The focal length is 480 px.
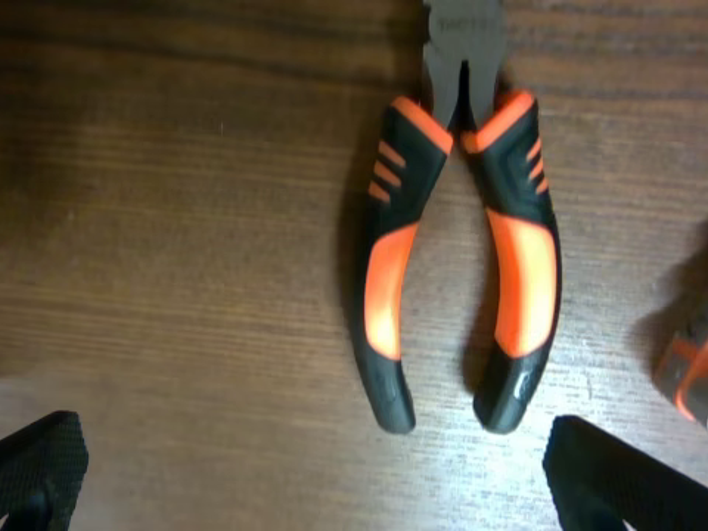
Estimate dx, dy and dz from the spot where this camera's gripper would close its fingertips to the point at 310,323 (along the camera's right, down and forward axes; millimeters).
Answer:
(-5, -17, 51)

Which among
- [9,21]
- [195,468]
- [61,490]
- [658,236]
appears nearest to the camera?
[61,490]

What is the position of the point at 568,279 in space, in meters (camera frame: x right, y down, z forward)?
(0.061, 0.004, 0.143)

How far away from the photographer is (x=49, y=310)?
14.2 cm

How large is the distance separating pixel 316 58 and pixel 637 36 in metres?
0.080

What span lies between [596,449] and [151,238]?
119 mm

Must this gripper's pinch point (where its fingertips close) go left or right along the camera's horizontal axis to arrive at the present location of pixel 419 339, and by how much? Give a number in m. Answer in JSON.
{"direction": "right", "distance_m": 0.028}

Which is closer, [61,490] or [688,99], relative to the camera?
[61,490]

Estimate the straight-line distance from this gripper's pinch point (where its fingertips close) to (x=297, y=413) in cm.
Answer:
6.3

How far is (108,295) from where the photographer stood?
0.141 m

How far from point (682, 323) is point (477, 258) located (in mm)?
64

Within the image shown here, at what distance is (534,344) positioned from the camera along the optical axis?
13.2cm

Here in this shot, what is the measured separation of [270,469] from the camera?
16.2cm

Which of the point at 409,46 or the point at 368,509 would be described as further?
the point at 368,509

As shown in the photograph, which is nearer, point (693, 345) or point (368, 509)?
point (693, 345)

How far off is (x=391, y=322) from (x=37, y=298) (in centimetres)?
10.9

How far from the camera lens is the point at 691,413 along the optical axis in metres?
0.139

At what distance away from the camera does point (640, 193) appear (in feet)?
0.445

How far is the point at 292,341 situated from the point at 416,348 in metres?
0.038

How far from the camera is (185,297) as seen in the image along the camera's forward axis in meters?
0.142

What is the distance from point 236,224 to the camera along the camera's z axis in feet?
0.444

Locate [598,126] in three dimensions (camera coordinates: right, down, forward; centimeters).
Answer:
(6.4, -3.7, 13.0)

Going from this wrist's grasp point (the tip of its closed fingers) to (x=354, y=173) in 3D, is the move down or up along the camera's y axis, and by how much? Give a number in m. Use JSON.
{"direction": "up", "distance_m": 0.060}

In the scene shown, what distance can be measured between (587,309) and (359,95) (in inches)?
3.56

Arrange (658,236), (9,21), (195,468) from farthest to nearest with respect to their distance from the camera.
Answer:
(195,468) > (658,236) > (9,21)

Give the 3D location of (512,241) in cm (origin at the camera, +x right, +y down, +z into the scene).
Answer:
(4.0, -0.6, 12.5)

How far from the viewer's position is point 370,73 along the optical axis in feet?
0.408
